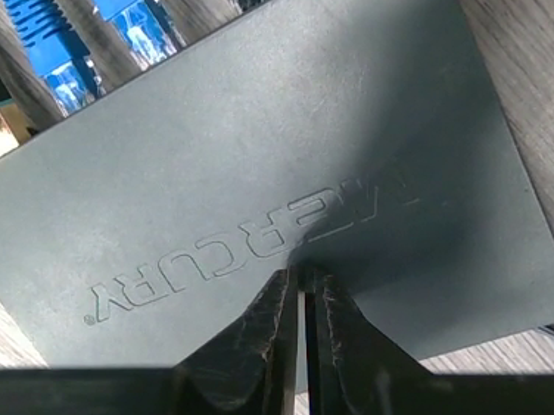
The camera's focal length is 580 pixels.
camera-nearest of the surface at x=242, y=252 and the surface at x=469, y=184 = surface at x=469, y=184
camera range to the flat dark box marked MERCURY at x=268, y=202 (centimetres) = 14.5
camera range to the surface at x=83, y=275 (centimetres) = 16.9
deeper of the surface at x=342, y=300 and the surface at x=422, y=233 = surface at x=422, y=233
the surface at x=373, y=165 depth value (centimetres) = 13.4
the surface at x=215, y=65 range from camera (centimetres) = 13.3
